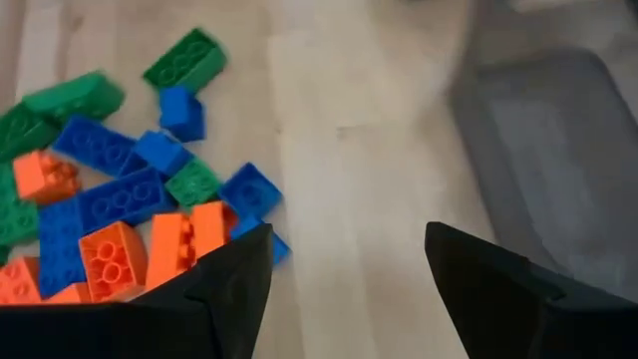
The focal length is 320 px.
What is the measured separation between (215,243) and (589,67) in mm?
310

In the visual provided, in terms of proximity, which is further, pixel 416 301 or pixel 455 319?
pixel 416 301

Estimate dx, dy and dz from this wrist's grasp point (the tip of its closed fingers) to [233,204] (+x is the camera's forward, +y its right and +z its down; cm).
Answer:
(11.0, -6.9, -0.3)

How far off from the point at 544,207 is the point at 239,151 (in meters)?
0.228

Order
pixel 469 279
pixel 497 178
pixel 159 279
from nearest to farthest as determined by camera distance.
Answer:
pixel 469 279 → pixel 159 279 → pixel 497 178

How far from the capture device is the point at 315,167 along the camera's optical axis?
24.8 centimetres

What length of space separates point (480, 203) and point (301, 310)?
14.7cm

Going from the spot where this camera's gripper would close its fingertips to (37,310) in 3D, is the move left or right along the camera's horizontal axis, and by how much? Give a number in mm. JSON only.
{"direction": "left", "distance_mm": 40}

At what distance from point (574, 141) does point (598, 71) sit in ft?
0.213

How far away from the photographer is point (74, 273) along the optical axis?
0.712 ft

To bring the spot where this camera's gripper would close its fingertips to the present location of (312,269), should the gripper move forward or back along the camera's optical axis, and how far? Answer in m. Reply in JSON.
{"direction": "forward", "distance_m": 0.118}

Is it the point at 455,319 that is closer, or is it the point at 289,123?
the point at 455,319

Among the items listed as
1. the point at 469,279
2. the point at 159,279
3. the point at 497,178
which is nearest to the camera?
the point at 469,279

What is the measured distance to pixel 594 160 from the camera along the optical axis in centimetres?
23.0

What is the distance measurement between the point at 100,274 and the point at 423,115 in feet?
0.851

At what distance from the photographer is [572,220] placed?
0.719 ft

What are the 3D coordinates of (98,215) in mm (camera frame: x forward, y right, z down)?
(230, -159, 25)

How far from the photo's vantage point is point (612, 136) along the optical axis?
0.765 feet

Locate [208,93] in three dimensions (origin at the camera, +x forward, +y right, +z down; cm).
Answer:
(27.4, -9.5, -7.5)

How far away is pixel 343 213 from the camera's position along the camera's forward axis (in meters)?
0.236

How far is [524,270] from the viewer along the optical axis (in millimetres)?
71

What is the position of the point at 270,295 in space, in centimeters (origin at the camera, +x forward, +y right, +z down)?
(22.5, -3.4, 8.0)

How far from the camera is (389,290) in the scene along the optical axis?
0.719ft

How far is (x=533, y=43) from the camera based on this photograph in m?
0.262

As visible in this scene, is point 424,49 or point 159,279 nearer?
point 159,279

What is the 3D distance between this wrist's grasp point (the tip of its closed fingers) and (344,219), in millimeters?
126

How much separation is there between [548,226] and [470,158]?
6.9 centimetres
